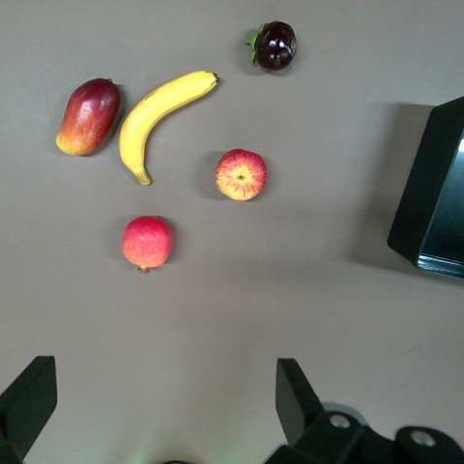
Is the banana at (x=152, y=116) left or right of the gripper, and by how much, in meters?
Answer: 0.044 meters left
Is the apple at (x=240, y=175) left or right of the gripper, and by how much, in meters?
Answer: 0.080 meters right
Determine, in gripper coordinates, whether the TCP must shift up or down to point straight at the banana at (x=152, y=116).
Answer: up
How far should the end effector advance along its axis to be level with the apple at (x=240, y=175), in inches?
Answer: 14.5 inches
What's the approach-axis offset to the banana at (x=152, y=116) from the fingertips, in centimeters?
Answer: 39.1 centimeters
